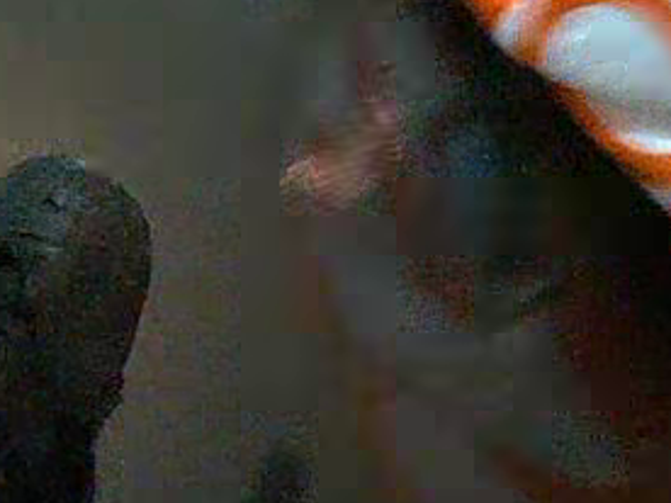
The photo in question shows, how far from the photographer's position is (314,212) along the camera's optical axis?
0.189 m

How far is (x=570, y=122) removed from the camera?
212mm

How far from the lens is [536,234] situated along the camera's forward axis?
0.659 feet

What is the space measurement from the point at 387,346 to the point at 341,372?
0.40 inches

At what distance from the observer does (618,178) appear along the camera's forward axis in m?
0.210

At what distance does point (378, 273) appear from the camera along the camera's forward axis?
0.188 meters

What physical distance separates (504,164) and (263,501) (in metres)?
0.082

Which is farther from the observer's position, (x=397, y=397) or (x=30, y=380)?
(x=397, y=397)

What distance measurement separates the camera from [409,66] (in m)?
0.205

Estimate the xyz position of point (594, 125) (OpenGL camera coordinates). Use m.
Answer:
(0.055, 0.027, -0.206)

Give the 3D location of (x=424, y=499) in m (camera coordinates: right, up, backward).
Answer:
(0.016, -0.043, -0.179)

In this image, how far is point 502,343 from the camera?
191mm

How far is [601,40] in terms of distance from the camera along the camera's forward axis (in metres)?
0.190

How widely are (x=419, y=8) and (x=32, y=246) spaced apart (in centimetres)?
14.5

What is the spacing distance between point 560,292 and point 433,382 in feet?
0.110

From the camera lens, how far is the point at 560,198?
0.673ft

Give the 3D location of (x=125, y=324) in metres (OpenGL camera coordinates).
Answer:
(-0.020, -0.007, -0.096)

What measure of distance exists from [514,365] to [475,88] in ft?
0.194

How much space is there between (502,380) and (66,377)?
0.119 meters

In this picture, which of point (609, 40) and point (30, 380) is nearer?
point (30, 380)
